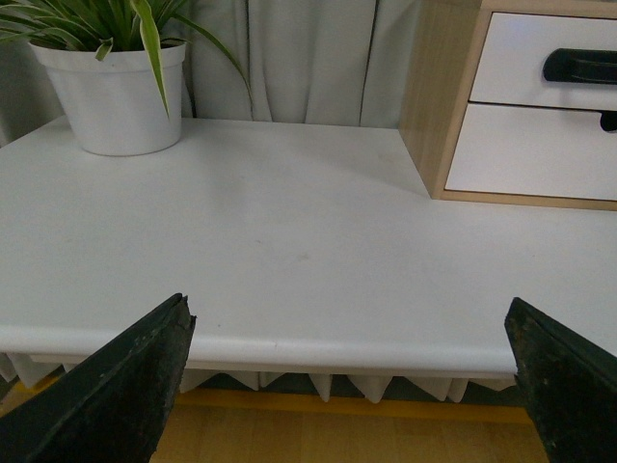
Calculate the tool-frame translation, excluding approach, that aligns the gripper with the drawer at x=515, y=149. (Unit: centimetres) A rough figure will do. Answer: 22 centimetres right and 6 centimetres down
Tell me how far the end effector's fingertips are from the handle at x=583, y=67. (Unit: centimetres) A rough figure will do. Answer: 39 centimetres
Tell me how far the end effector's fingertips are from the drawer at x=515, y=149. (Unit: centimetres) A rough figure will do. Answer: 40 centimetres
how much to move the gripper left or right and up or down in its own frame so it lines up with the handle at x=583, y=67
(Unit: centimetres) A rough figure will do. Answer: 24 centimetres right and 3 centimetres up
